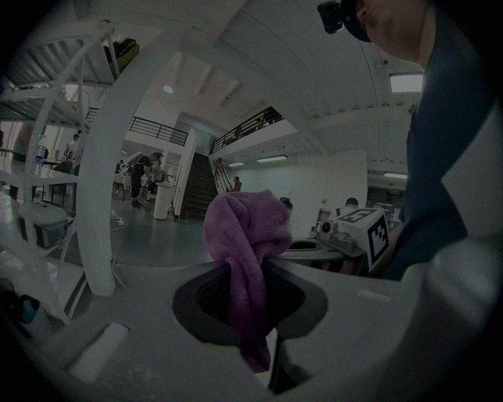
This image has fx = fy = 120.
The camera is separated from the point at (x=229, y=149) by 4.2 m.
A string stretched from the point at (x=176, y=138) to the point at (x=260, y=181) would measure 5.1 m.
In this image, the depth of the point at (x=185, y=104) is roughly 4.8 m.
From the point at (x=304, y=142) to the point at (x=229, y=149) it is 2.7 m.
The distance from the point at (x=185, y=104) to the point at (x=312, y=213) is 7.7 m.
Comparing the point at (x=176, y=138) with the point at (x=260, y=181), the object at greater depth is the point at (x=176, y=138).
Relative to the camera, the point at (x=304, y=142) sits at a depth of 2.7 m.
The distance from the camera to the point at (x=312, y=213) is 2.8 m.
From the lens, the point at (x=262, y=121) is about 3.2 m away.
